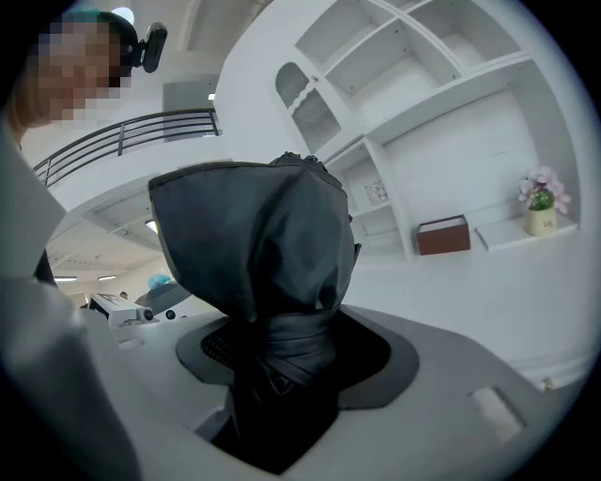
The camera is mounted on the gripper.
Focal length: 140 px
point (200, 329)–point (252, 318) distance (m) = 0.03
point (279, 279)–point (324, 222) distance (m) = 0.04
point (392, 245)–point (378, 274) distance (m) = 0.25
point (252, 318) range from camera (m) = 0.08
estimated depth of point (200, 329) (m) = 0.06
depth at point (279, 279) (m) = 0.07
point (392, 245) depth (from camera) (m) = 0.65
